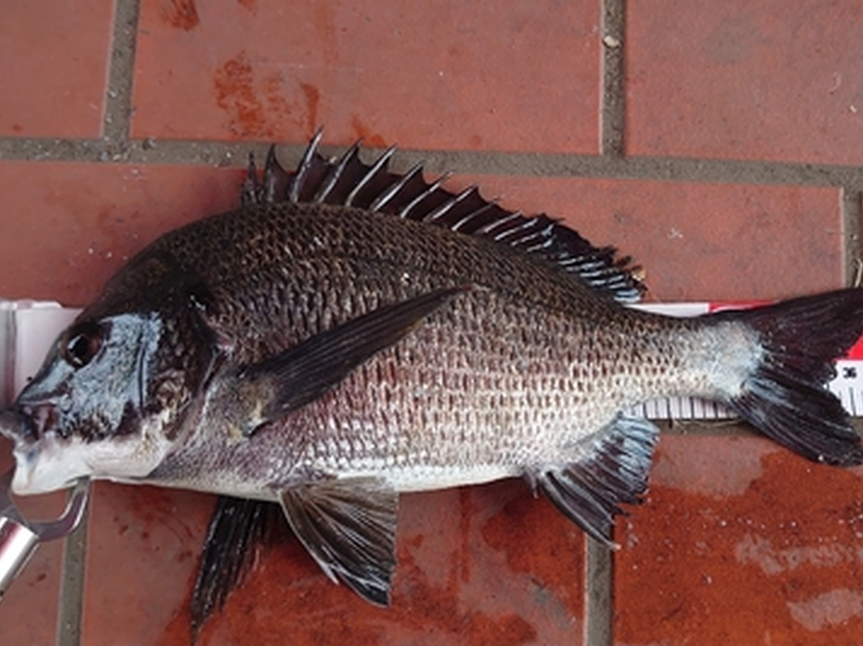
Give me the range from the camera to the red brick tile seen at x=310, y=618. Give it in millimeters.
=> 557 millimetres
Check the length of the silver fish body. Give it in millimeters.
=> 348 millimetres
